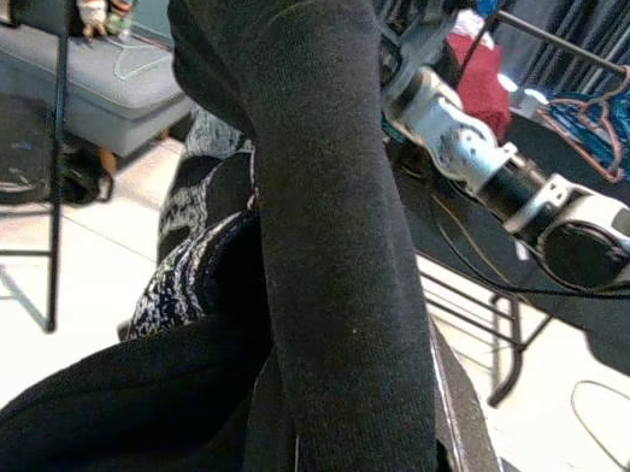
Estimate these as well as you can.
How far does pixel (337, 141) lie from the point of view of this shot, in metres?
0.07 metres
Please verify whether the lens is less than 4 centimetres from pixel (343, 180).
No
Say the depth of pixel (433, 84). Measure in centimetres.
44 centimetres
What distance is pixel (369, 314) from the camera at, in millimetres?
61 millimetres
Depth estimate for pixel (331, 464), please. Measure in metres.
0.06 metres
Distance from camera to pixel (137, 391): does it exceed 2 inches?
Yes
